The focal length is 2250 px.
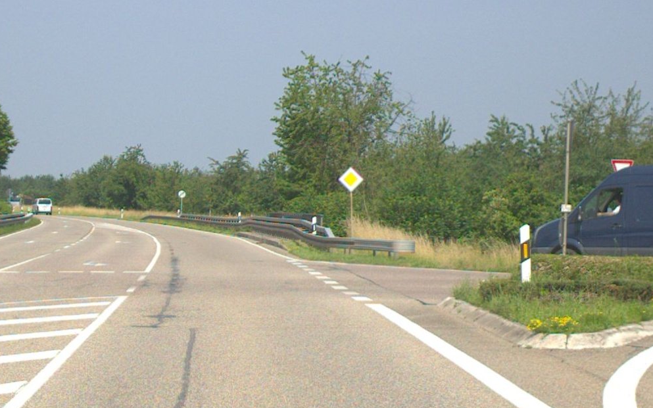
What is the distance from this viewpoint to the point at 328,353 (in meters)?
23.7

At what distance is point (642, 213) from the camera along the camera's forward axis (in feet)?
166

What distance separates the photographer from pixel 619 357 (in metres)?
23.4

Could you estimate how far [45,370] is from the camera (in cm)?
2047

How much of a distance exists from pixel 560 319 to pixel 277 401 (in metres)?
8.95

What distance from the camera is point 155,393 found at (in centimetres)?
1824

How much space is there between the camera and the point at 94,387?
18852 millimetres

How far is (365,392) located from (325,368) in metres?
2.47

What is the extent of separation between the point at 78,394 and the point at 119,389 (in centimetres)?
67

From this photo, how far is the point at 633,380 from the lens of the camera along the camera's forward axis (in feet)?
67.9

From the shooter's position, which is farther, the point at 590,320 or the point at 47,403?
the point at 590,320

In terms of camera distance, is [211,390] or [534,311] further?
[534,311]

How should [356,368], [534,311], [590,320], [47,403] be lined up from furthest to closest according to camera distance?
[534,311]
[590,320]
[356,368]
[47,403]

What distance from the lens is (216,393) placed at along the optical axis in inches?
724

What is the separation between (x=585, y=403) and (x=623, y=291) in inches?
405

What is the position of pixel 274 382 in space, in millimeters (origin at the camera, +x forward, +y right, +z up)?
(19698, -456, -1557)

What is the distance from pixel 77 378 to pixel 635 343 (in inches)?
286

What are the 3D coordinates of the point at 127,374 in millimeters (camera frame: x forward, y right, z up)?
(20425, -1808, -1541)

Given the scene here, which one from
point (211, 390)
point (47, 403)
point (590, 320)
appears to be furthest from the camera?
point (590, 320)

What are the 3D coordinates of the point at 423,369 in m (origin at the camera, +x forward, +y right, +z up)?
(21.29, 0.92, -1.55)

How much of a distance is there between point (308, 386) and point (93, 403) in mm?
2553

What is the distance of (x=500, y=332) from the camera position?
1087 inches
